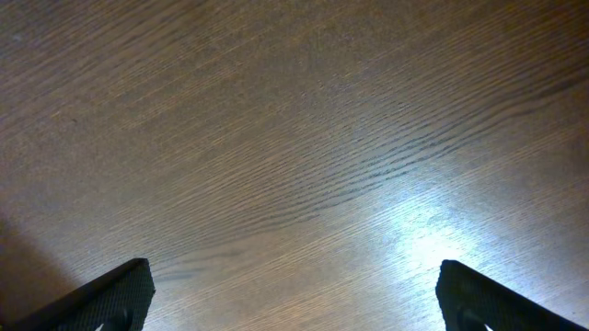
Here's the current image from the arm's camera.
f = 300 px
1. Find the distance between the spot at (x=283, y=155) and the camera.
Roughly 24 cm from the viewpoint.
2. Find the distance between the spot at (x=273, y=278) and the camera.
Roughly 27 cm from the viewpoint.
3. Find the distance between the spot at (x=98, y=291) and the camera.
Roughly 7 cm from the viewpoint.
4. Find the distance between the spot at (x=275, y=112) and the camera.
Roughly 23 cm from the viewpoint.
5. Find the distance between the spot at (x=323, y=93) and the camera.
Roughly 22 cm from the viewpoint.
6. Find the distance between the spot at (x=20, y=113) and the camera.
Roughly 22 cm from the viewpoint.
